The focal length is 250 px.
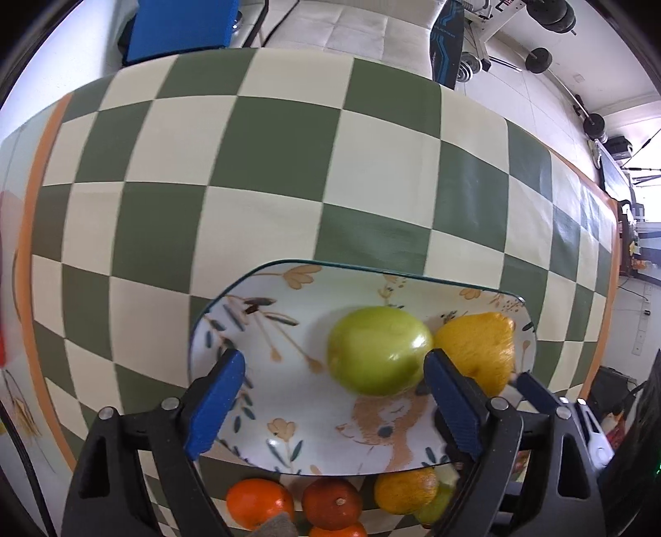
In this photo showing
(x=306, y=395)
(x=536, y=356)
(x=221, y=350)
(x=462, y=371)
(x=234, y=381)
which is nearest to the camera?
(x=234, y=381)

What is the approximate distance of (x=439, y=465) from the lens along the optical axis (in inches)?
7.84

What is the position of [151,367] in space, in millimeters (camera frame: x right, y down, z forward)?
(-142, 68, 153)

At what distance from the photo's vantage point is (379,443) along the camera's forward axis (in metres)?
0.171

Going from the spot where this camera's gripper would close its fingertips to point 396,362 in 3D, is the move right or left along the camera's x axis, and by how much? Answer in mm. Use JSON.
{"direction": "right", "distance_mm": 33}

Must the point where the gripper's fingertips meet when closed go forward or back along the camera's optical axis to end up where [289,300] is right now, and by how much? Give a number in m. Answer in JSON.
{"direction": "forward", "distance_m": 0.019}

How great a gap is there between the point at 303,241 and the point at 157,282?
10.9cm

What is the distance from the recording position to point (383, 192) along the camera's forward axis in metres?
0.163

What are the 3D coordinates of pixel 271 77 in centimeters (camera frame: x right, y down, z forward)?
(-4.6, -15.4, 14.2)

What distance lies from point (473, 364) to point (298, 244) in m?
0.129

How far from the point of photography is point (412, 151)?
162mm

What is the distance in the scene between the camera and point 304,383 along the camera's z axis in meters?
0.162

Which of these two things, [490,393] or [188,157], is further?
[188,157]

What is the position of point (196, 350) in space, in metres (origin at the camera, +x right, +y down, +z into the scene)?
(-0.080, 0.041, 0.130)

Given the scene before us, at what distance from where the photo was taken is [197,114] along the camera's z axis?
0.138 meters

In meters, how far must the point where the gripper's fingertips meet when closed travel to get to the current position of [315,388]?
0.053

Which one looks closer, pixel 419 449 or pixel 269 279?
pixel 269 279

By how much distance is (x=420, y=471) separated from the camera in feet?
0.522

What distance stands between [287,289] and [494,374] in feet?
0.431

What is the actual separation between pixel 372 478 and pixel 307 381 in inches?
5.50

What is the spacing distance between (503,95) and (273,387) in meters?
1.711

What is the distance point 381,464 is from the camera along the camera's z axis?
162 mm

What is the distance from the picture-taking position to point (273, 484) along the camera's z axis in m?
0.164

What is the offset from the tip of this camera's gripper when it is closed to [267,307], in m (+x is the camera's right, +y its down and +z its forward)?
(-0.039, -0.019, 0.018)

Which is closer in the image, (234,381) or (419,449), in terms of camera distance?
(234,381)

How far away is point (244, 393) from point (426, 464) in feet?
0.529

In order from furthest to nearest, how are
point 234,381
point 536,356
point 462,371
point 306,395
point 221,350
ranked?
1. point 536,356
2. point 306,395
3. point 221,350
4. point 462,371
5. point 234,381
